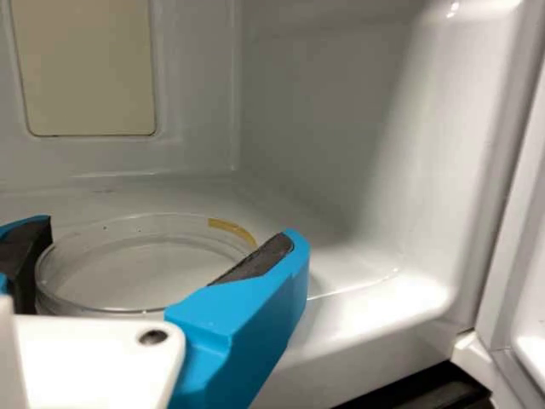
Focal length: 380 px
From the viewpoint of this photo, the spot at pixel (489, 105) is 15.9 cm away.
Judging by eye, the spot at pixel (225, 113) is 37.4 cm from the camera.
The distance separating the spot at pixel (292, 59) and the spot at pixel (225, 113) is roughly 10.0 cm.
The distance from the camera to the spot at pixel (387, 102) is 21.2 cm.
